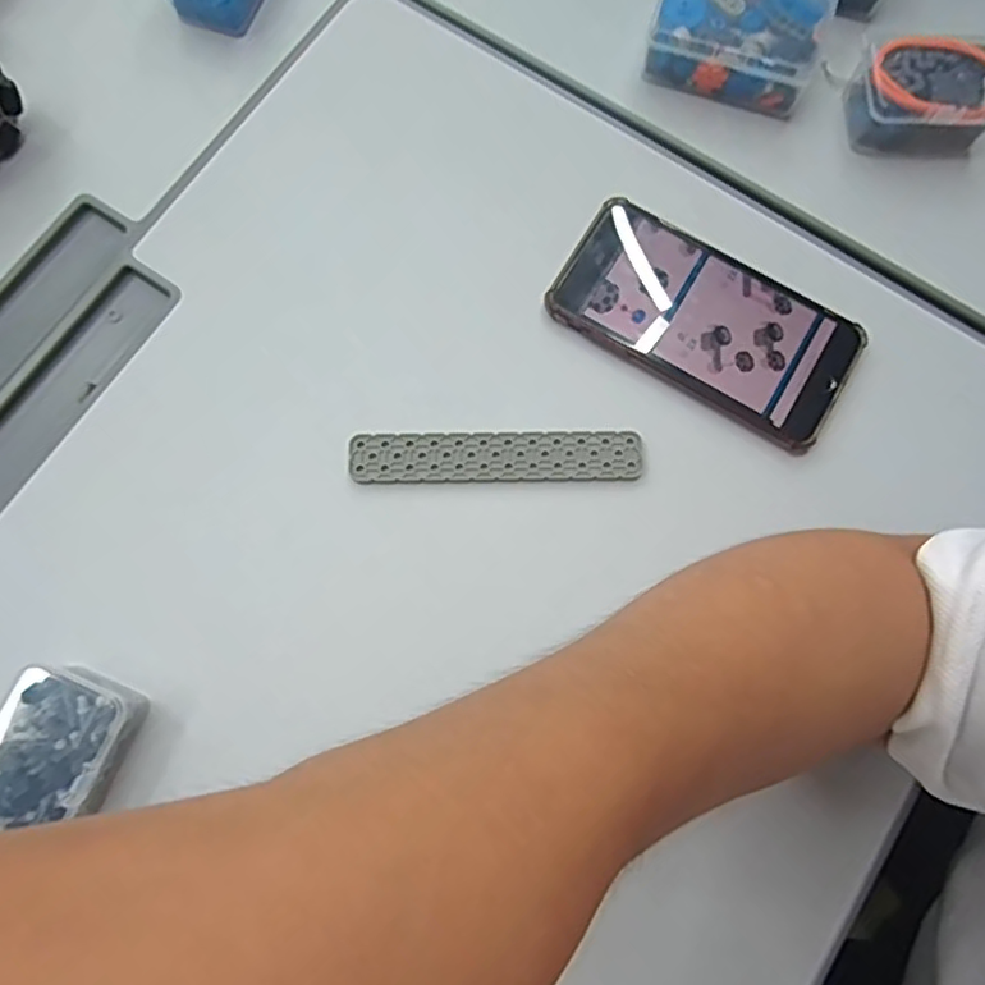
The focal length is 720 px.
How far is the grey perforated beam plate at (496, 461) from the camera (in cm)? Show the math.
Opposite edges: (348, 459), (643, 455)
Actual size ~ 15.2 cm
Size in pixels = sqrt((643 - 348)**2 + (459 - 455)**2) = 295 px
Depth = focal length * actual size / size in pixels = 720 * 15.2 / 295 = 37.1 cm
